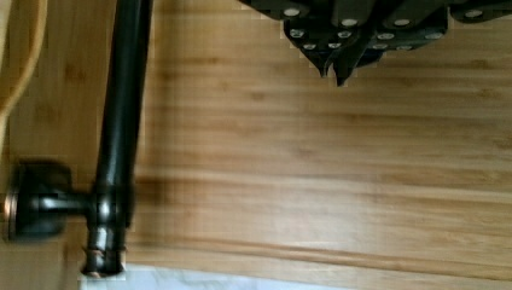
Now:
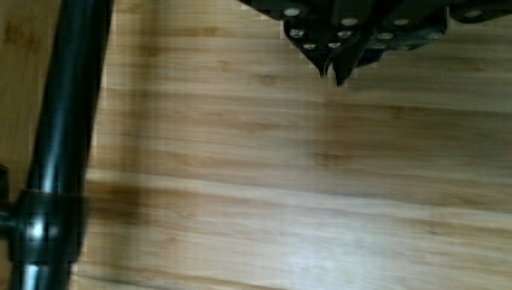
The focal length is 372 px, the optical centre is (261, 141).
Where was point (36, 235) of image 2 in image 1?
[104, 211]
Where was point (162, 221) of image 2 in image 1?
[182, 202]
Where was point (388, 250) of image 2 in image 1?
[345, 216]
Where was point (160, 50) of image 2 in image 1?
[175, 75]
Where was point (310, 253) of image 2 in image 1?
[291, 220]
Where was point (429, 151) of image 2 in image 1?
[372, 145]
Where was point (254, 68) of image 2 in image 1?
[246, 87]
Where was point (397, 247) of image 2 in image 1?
[352, 213]
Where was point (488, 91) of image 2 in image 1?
[413, 101]
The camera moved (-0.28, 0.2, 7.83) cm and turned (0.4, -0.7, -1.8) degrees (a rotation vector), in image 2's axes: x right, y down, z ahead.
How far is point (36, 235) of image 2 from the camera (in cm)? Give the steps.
In image 1: (104, 211)
Lens distortion: small
Corrected for the turn = (104, 211) rotated by (-0.4, 0.7, 1.8) degrees = (107, 208)
Shift in x = 107 - 36 = 71 px
Pixels from centre = 107 - 261 = -154 px
Depth = (focal length · move right - pixels from centre · move ahead) / shift = (372 · (-0.28) - (-154) · 7.83) / 71 = (-104.16 - (-1205.82)) / 71 = 1101.66 / 71 = 15.5 cm
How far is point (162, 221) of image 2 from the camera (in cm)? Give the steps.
In image 1: (182, 202)
Lens distortion: small
Corrected for the turn = (182, 202) rotated by (-0.4, 0.7, 1.8) degrees = (185, 202)
Shift in x = 185 - 162 = 23 px
Pixels from centre = 185 - 261 = -76 px
Depth = (focal length · move right - pixels from centre · move ahead) / shift = (372 · (-0.28) - (-76) · 7.83) / 23 = (-104.16 - (-595.08)) / 23 = 490.92 / 23 = 21.3 cm
